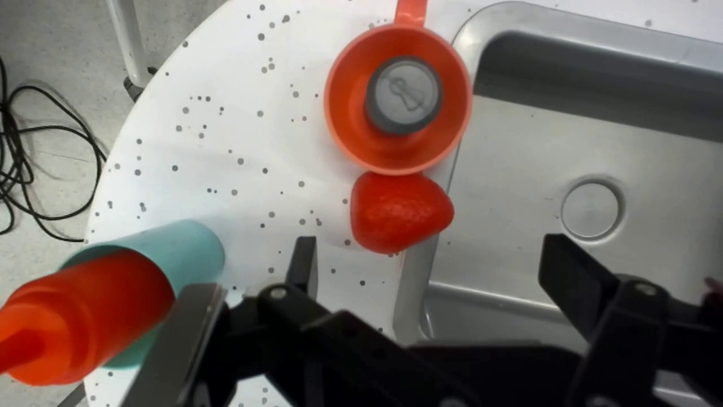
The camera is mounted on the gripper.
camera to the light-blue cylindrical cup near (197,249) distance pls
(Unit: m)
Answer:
0.197
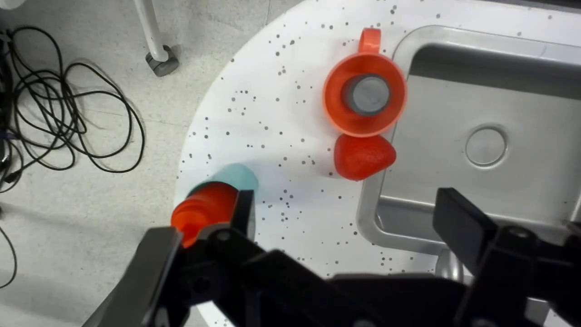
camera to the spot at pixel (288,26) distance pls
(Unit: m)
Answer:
0.274
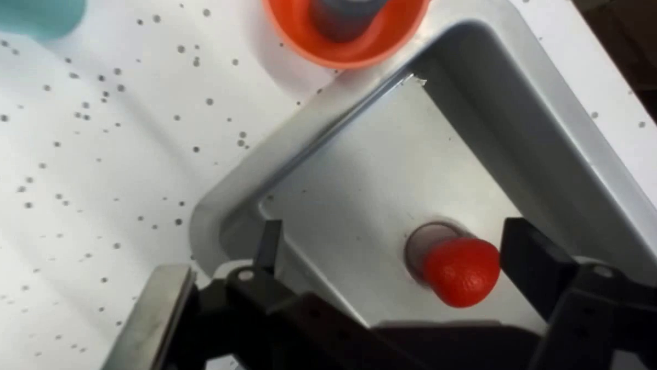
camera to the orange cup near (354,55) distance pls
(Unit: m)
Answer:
0.157
